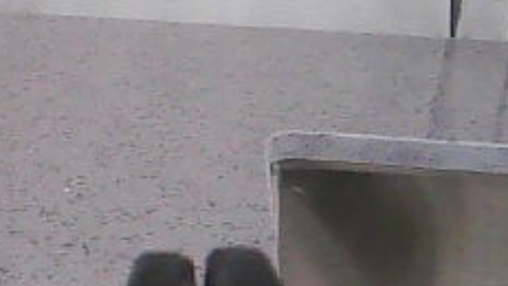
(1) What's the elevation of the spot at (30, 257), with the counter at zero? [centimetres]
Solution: 0.0
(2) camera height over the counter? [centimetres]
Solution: 20.0
